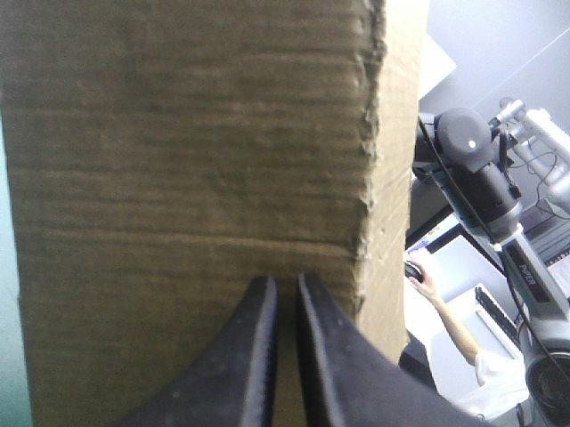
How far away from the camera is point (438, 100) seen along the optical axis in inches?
98.00

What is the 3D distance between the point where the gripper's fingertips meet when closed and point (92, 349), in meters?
0.059

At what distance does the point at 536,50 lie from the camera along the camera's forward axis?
92.33 inches

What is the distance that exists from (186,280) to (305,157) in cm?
4.7

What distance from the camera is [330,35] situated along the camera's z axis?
0.101m

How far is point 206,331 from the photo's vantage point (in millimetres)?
122

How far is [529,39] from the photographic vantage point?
91.79 inches

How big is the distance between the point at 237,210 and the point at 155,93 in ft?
0.117

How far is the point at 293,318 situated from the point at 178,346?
0.113 feet

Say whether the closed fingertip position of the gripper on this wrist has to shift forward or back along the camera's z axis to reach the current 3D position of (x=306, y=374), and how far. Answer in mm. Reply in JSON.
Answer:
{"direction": "back", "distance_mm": 25}

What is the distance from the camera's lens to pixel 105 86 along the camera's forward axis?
11.2cm

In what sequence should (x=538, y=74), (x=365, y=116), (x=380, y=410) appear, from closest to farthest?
(x=380, y=410) → (x=365, y=116) → (x=538, y=74)

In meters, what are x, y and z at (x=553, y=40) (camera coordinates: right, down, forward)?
(1.419, -0.791, 2.323)

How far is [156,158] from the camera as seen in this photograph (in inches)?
4.48

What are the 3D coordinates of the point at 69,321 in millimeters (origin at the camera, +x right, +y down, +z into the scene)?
(-61, 38, 128)

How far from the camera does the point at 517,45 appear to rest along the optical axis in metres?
2.346

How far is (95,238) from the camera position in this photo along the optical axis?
4.77 inches

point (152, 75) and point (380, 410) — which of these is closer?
point (380, 410)

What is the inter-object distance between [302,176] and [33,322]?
0.299ft

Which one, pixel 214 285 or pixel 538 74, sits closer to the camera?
pixel 214 285

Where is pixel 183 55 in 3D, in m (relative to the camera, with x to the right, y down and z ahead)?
(-0.024, -0.033, 0.107)

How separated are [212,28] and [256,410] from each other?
0.083 m

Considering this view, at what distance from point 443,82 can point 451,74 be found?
5.6 centimetres

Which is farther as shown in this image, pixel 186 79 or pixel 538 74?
pixel 538 74

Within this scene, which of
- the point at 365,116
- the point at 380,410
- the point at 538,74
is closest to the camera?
the point at 380,410

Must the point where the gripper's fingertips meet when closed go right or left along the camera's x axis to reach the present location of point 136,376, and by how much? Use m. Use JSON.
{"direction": "left", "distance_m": 0.044}

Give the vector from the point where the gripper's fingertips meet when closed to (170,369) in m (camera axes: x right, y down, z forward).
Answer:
(-0.033, 0.019, 0.007)
